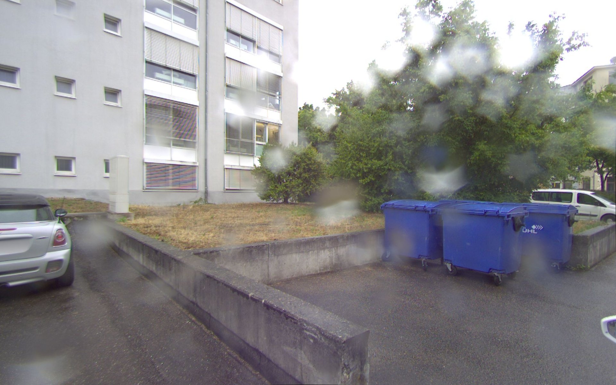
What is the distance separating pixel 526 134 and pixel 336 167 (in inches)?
249

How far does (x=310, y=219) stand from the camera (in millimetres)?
8692

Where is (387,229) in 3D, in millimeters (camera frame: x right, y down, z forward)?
(1686, 724, 6901)

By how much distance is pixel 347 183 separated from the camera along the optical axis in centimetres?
1259

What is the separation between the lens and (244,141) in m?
19.4

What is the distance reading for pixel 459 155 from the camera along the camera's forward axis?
11.4m

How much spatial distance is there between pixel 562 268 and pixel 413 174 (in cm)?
517

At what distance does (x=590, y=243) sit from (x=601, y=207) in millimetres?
13252

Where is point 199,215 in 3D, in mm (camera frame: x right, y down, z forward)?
(-3267, 583, 9282)

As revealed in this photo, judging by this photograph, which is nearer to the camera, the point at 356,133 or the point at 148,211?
the point at 148,211

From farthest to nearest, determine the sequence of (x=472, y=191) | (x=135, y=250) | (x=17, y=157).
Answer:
(x=135, y=250) → (x=17, y=157) → (x=472, y=191)

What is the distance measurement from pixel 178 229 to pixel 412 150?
9.36m

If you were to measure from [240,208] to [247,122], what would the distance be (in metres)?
8.02

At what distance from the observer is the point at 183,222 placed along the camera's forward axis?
25.2 feet

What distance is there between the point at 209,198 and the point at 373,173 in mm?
9650

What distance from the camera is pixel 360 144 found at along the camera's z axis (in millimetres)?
12448

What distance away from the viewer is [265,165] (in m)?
16.1

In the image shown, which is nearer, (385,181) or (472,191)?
(472,191)

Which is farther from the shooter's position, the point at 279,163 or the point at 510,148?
the point at 279,163

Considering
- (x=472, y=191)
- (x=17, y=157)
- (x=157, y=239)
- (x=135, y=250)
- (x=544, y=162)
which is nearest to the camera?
(x=157, y=239)

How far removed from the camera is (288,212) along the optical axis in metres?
10.6

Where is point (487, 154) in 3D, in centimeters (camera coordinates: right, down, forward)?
(542, -119, 968)

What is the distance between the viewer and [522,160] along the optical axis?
10.3 m
